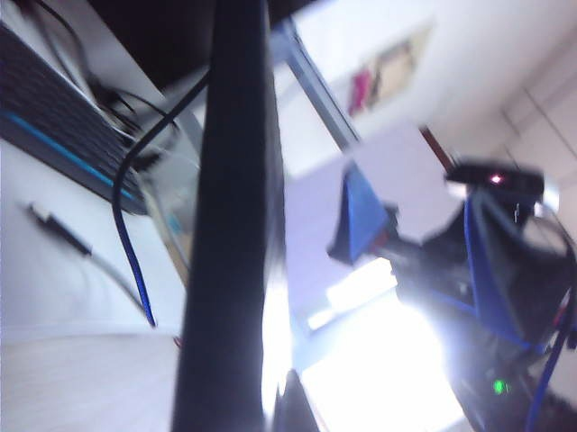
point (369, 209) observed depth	27.5 cm
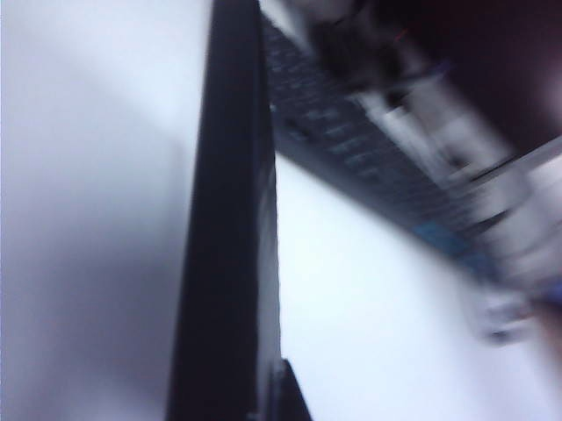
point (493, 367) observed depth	37.0 cm
